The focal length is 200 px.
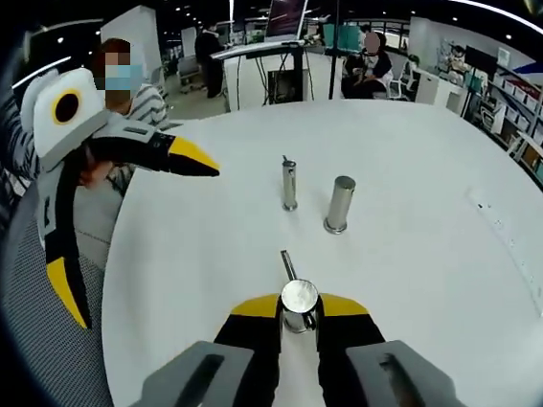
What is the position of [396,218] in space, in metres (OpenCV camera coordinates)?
(0.153, 0.019, 0.214)

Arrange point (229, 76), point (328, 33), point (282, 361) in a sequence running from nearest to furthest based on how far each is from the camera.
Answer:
point (282, 361), point (328, 33), point (229, 76)

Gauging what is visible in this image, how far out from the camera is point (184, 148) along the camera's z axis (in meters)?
0.149

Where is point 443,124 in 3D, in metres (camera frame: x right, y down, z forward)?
(0.553, -0.262, 0.443)

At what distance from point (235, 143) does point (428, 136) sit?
460mm

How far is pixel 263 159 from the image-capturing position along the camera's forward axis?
317 millimetres

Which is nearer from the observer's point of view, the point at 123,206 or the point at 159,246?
the point at 159,246

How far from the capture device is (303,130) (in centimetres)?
38.1

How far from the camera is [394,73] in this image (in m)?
1.755

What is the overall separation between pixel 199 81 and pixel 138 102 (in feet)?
12.816

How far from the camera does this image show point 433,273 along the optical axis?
0.516ft

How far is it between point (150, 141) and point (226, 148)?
21.6cm

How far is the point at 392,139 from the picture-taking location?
35.4 centimetres

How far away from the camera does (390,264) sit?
0.175m

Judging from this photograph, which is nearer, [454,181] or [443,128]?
[454,181]

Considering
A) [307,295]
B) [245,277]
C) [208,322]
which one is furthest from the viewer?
[245,277]

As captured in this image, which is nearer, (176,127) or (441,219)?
(441,219)

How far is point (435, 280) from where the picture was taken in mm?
152

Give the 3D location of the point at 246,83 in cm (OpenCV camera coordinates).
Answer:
(-25.6, -113.3, 167.9)

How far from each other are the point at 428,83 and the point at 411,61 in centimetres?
72.8

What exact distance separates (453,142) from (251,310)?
60.7 centimetres

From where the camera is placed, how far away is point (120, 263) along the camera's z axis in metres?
0.196

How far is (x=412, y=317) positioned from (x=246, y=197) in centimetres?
23.4
